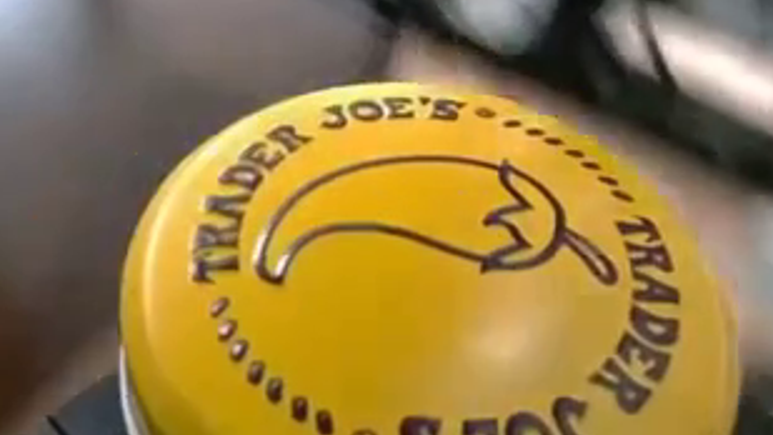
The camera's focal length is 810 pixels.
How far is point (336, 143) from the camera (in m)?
0.07
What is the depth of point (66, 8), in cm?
34.4
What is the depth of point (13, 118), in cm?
29.3
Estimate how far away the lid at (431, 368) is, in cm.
6.2
